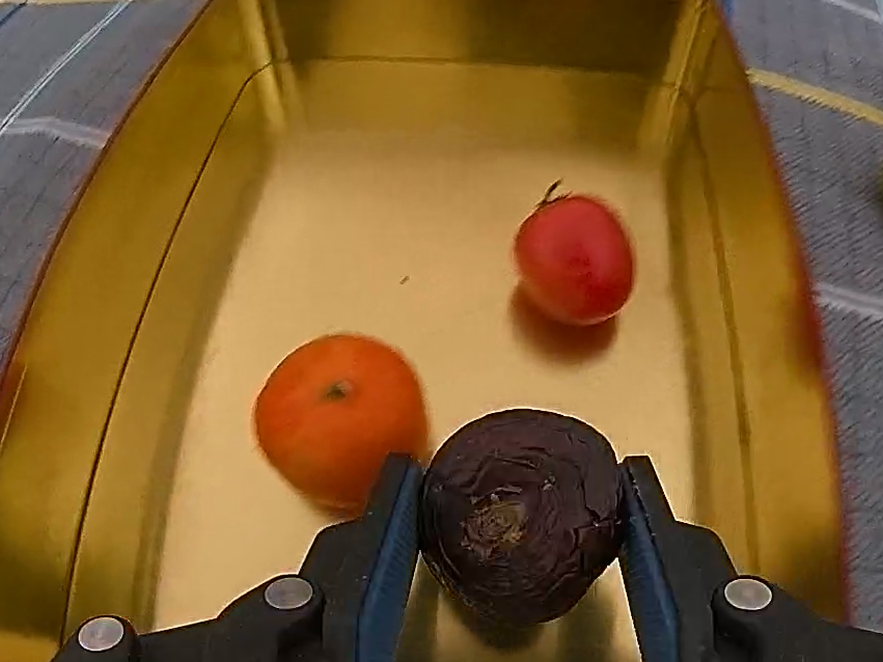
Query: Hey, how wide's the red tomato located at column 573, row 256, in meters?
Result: Maybe 0.033 m.
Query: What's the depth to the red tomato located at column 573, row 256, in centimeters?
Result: The red tomato located at column 573, row 256 sits about 16.0 cm away.
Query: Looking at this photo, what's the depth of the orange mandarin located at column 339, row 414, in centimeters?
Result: Roughly 12.7 cm.
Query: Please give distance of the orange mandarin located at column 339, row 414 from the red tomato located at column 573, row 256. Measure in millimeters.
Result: roughly 70 mm
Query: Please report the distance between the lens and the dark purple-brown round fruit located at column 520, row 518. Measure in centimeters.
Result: Roughly 10.1 cm.
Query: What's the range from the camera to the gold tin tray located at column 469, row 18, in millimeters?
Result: Maybe 217 mm.
